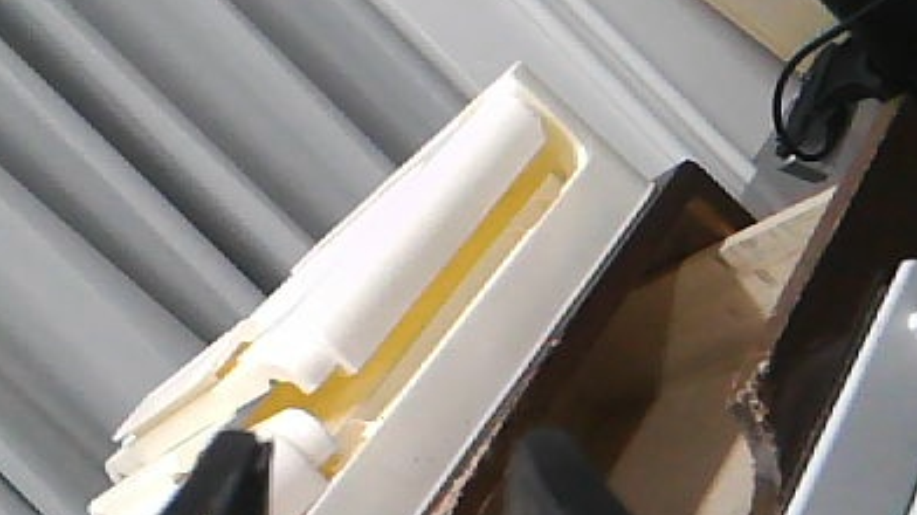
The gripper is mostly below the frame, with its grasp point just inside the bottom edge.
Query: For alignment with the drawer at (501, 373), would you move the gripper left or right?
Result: right
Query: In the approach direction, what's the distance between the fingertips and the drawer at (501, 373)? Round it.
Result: ~24 centimeters
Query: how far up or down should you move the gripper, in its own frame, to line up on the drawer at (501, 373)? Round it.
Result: down: 12 centimeters
